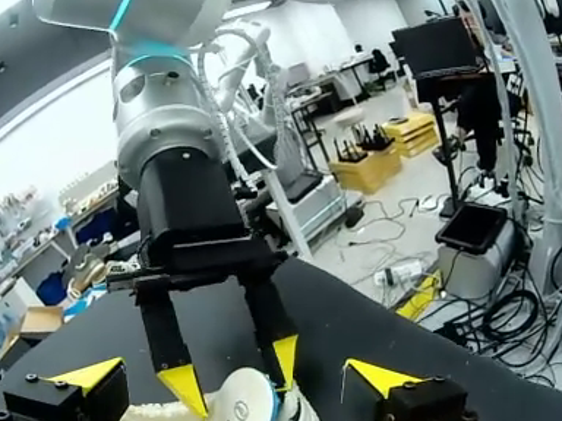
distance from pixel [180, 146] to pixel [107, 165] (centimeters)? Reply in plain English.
The distance of pixel [180, 146] from pixel [107, 165] is about 448.7 centimeters.
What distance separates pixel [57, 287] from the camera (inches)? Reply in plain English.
The distance between the lens and pixel [57, 287] is 122.8 inches.
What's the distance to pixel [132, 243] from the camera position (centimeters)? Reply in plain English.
The range from the camera to pixel [132, 243] is 136.7 centimeters.
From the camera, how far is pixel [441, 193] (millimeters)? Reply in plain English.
The depth of pixel [441, 193] is 1842 millimeters.
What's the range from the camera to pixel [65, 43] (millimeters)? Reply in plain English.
Measured from the camera, pixel [65, 43] is 3072 millimeters away.
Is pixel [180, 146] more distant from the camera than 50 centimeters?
no
